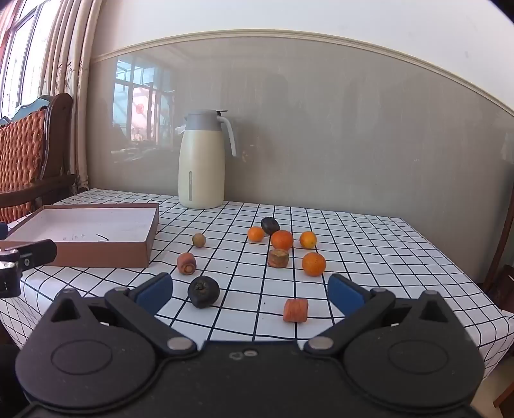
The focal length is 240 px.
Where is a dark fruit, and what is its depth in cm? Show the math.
Position in the image: (203, 292)
Endpoints: (189, 299), (218, 284)
Size in pixels = √((218 − 189)² + (299 − 284)²) = 33 px
Real size ≈ 4.1 cm
Depth = focal length × real size / size in pixels = 240 × 4.1 / 33 = 29.8 cm
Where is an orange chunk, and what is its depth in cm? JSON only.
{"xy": [296, 310], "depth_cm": 26.2}
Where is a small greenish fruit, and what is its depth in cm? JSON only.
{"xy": [198, 240], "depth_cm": 43.4}
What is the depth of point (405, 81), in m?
0.568
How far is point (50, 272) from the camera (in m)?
0.289
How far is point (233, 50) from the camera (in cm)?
62.6
